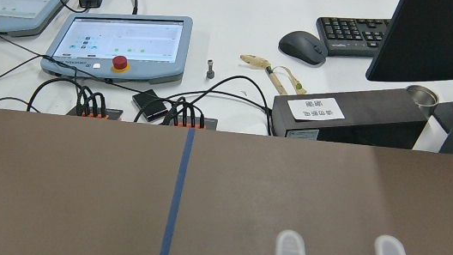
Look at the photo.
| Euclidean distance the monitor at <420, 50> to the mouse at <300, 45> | 31.3 cm |
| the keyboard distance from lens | 87.7 cm |
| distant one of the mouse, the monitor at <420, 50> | the mouse |
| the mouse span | 9.9 cm |
